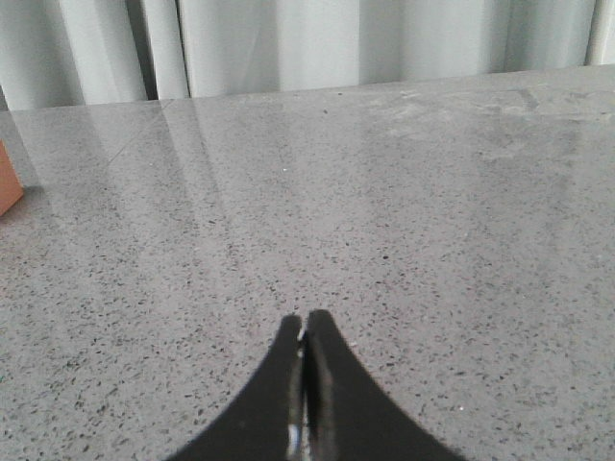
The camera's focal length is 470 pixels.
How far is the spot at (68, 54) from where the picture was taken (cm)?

64.3 cm

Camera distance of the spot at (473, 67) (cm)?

64.1 cm

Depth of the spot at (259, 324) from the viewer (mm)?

234 mm

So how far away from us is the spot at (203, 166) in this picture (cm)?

43.0 cm

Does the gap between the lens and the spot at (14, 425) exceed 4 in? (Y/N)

Y

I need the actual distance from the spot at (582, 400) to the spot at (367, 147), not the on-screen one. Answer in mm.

295 mm

